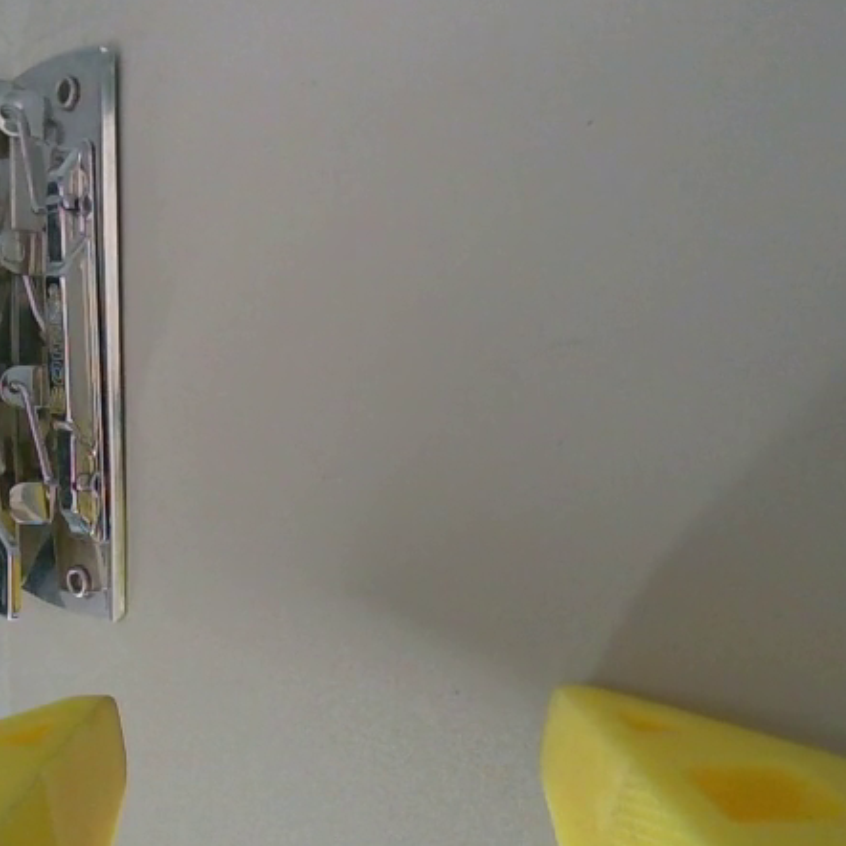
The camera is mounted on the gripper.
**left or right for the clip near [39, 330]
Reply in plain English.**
From the hand's current position, the clip near [39, 330] is to the left.

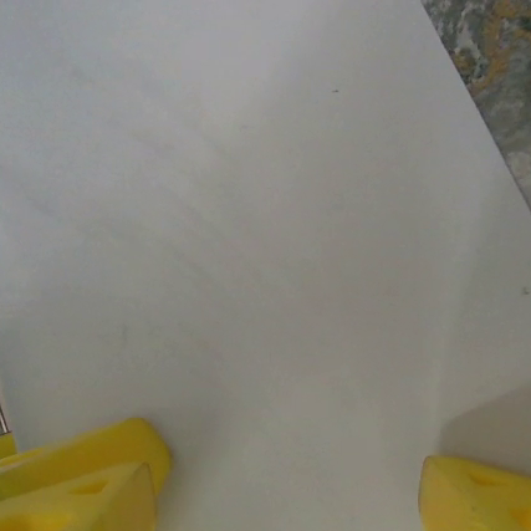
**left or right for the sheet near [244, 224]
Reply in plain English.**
From the hand's current position, the sheet near [244, 224] is to the left.

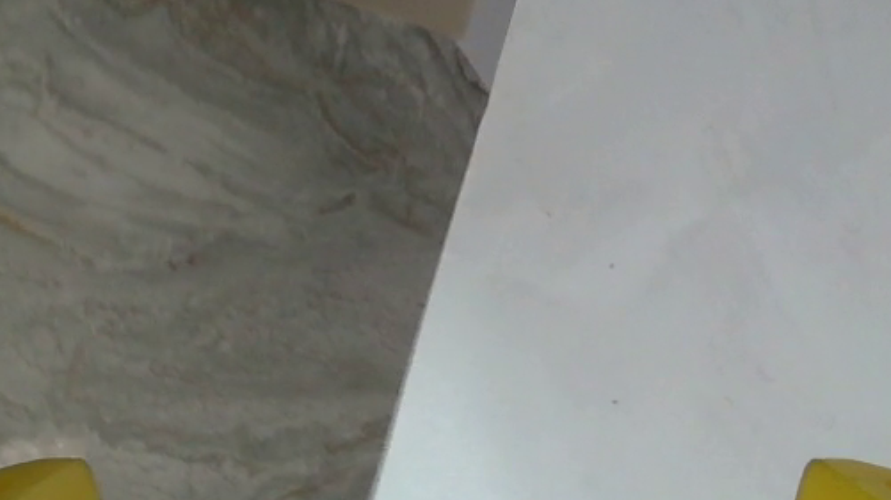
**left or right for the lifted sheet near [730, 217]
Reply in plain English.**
From the hand's current position, the lifted sheet near [730, 217] is to the right.

